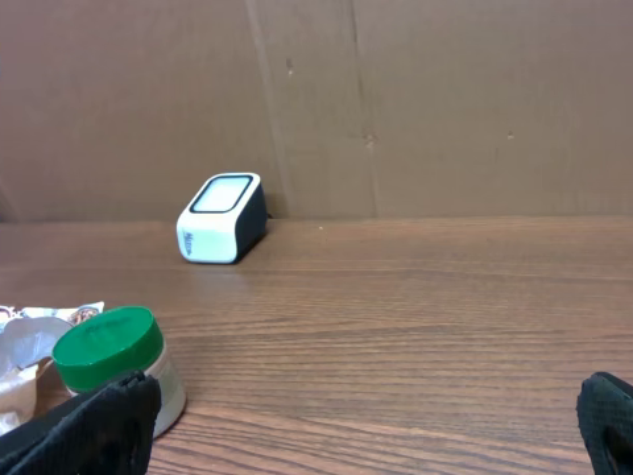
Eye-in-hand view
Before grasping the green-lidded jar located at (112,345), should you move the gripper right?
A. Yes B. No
B
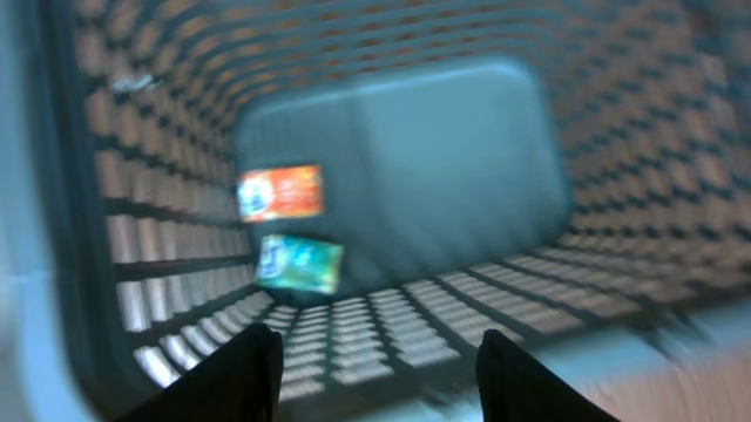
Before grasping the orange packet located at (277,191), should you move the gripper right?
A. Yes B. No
B
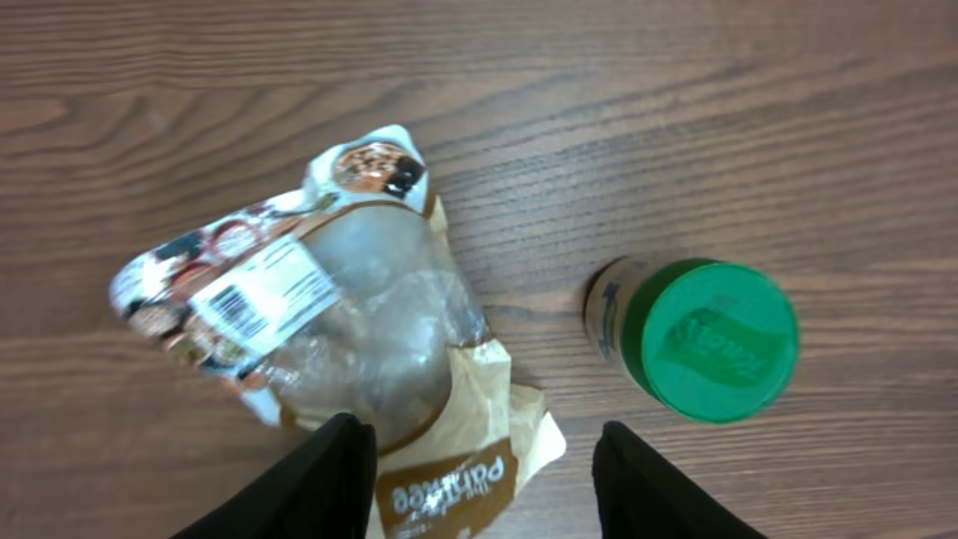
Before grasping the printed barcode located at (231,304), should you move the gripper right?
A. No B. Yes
A
